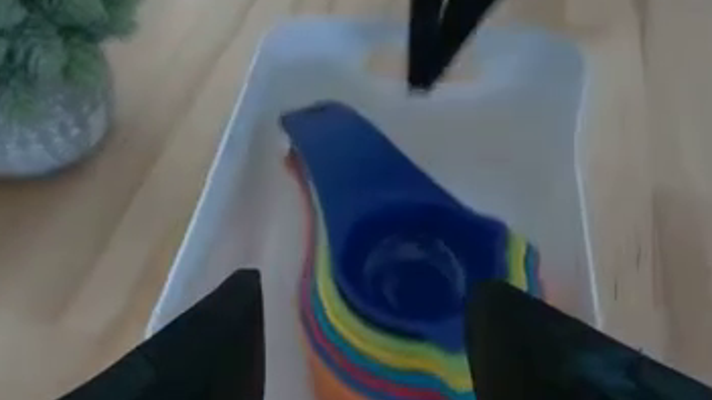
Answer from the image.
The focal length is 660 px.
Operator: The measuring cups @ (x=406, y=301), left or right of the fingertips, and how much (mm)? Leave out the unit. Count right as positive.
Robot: 15
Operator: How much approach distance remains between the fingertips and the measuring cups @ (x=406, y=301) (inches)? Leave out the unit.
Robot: 3.0
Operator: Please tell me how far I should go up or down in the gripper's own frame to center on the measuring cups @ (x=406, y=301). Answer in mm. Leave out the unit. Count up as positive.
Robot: -40
